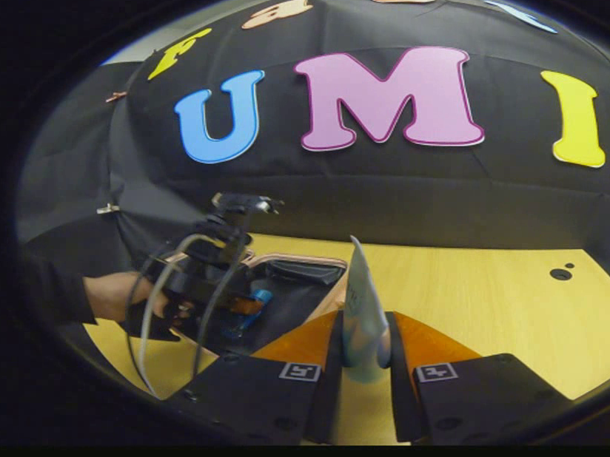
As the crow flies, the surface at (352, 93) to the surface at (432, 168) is 23.8 cm.
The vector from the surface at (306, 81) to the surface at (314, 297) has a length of 50.2 cm.
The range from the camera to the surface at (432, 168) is 37.4 cm.
